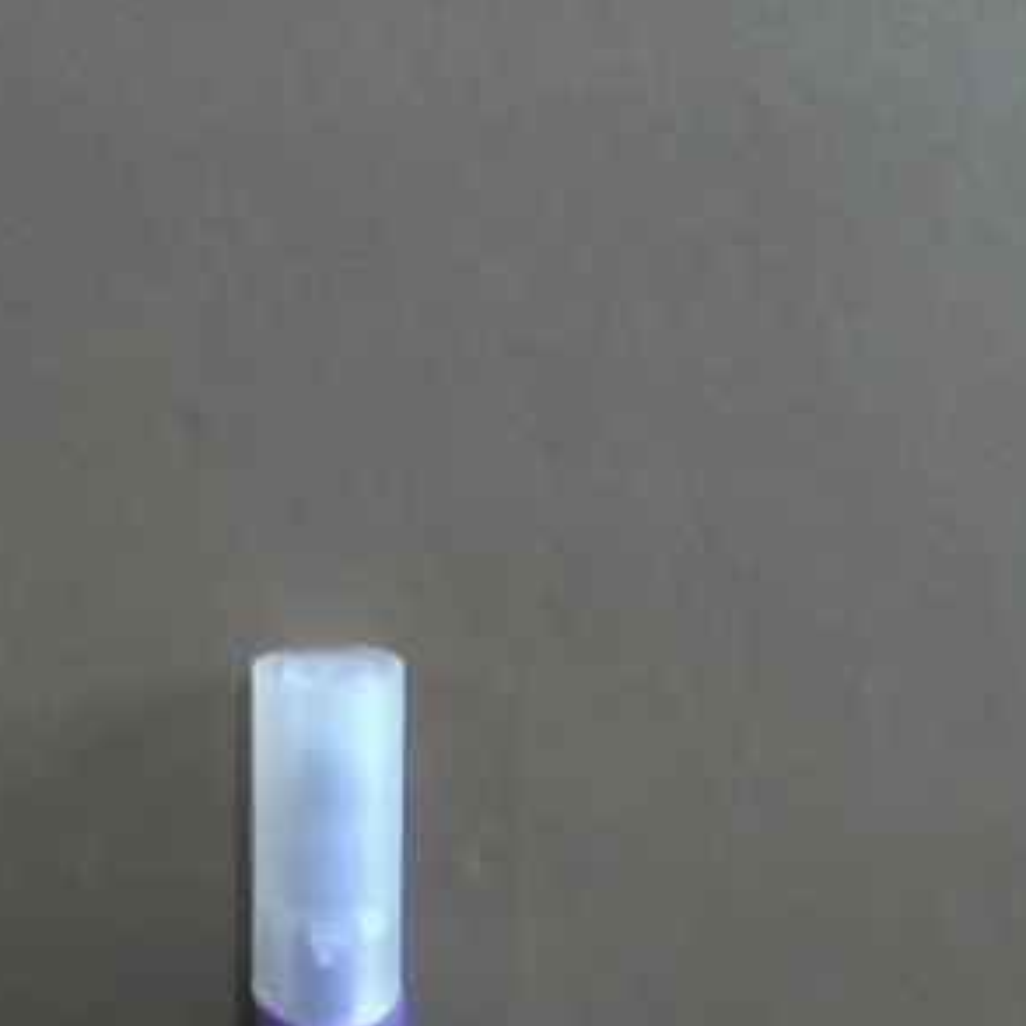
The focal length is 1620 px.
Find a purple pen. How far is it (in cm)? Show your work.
Location: (327, 705)
Endpoints: (253, 964), (400, 964)
Size in pixels = 400 - 253 = 147 px
Real size ≈ 1.5 cm
Distance = focal length × real size / size in pixels = 1620 × 1.5 / 147 = 16.5 cm
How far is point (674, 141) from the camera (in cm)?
16.9
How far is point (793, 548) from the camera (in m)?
0.175
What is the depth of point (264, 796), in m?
0.165
